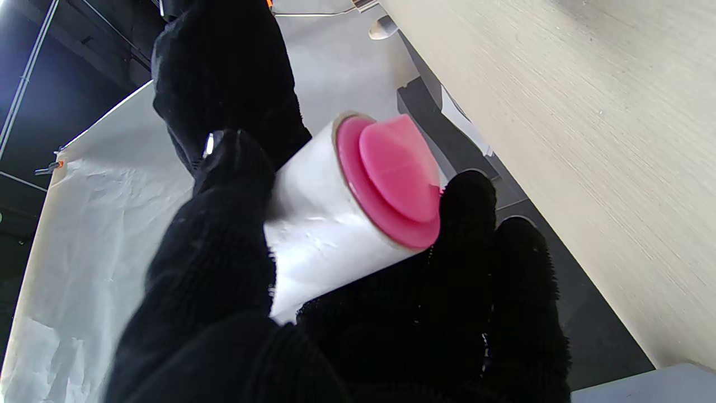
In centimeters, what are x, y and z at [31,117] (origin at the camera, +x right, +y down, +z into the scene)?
(-265.9, -76.5, 250.1)

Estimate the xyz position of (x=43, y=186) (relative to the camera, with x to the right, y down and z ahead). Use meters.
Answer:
(-2.429, -0.186, 2.382)

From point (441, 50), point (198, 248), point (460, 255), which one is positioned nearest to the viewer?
point (198, 248)

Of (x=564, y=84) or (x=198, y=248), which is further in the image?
(x=564, y=84)

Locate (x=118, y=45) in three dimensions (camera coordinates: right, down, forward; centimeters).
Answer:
(-301.2, -213.5, 393.4)

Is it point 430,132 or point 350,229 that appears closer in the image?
point 350,229

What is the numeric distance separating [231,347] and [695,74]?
0.804 feet

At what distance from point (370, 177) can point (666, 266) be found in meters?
0.296

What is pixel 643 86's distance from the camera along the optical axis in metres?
0.188

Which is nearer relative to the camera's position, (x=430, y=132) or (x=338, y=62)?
(x=430, y=132)

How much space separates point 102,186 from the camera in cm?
90.8

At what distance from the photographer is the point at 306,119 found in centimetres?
82.1

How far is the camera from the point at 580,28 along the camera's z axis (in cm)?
21.4

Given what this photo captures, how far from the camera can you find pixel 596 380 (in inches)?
15.41

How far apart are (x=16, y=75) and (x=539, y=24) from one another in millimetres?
3833

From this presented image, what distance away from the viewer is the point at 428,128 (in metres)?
0.697

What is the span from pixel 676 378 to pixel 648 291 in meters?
0.071

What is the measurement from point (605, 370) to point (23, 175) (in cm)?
339.6

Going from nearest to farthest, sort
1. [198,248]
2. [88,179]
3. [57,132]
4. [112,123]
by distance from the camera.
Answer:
[198,248], [88,179], [112,123], [57,132]

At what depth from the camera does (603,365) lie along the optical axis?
15.52 inches

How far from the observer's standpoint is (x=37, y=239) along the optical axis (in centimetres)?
87.4

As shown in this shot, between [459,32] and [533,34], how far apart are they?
0.167 meters

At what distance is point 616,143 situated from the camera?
0.760 feet
